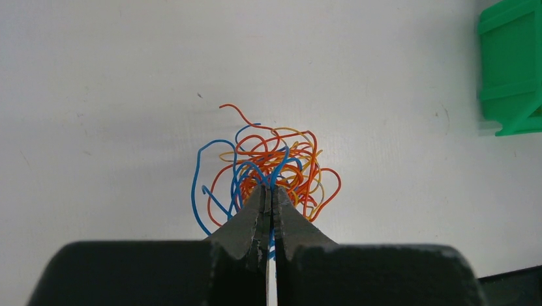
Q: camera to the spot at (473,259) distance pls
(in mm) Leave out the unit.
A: 386
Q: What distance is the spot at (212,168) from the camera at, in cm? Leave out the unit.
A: 32.2
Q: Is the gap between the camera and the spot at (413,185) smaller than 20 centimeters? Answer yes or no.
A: No
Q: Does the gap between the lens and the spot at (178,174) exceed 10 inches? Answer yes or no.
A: Yes
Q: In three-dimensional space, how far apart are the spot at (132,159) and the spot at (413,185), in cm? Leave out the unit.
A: 34.7
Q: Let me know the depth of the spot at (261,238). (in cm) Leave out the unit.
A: 8.4
